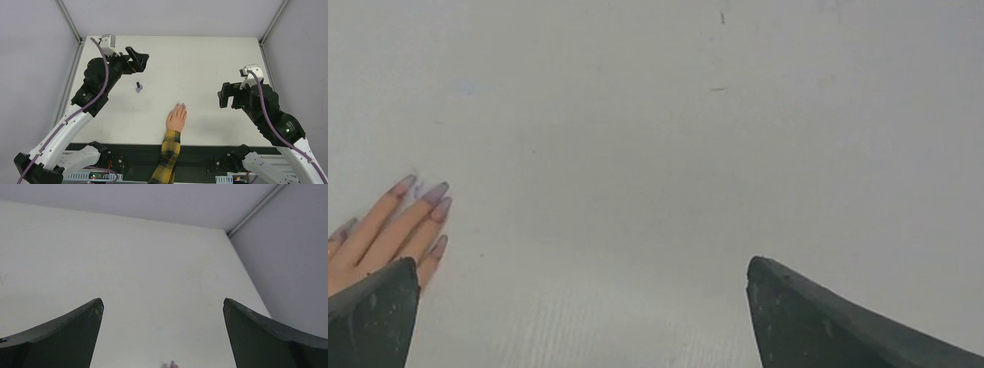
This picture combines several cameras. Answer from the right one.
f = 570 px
[INFO] side shift to align with the nails seen at (426, 195) (cm): left 12.4
[INFO] the nails seen at (426, 195) distance along gripper axis (cm): 20.6
